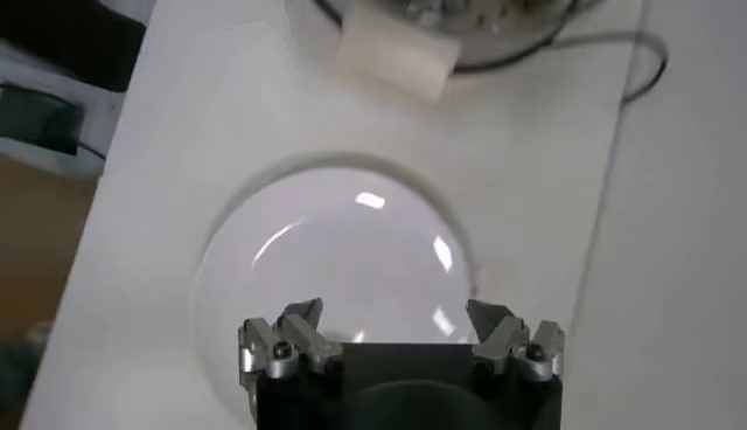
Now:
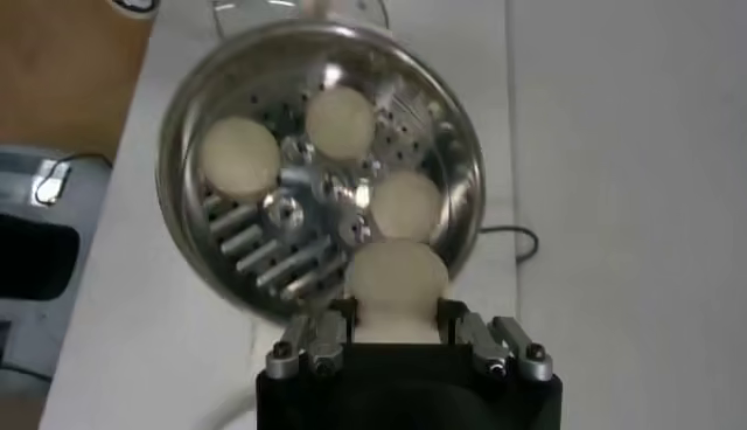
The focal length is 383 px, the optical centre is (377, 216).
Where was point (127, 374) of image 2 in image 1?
[194, 109]
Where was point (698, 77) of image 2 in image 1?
out of view
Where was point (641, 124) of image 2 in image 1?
out of view
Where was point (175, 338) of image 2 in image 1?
[244, 83]
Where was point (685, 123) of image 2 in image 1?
out of view
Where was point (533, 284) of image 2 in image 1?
[644, 119]
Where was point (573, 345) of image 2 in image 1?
[671, 196]
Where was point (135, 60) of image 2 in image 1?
out of view
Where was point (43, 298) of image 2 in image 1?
[113, 88]
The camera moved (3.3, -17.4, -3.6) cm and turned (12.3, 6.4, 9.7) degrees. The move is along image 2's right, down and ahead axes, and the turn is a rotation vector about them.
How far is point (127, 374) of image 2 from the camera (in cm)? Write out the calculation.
Match in image 1: (194, 109)
Lens distortion: small
Without the rotation = (194, 109) rotated by (-12.3, -6.4, -9.7) degrees = (135, 226)
Disparity in y = 226 - 374 = -148 px
Pixels from centre = 226 - 216 = 10 px
Depth = (focal length * move down - pixels from centre * move ahead) / disparity = (383 * (-17.4) - 10 * (-3.6)) / (-148) = (-6664.2 - (-36)) / (-148) = -6628.2 / (-148) = 44.8 cm
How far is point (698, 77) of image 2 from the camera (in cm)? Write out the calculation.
Match in image 1: out of view, so can't triangulate
Depth by eye ≈ 83.0 cm
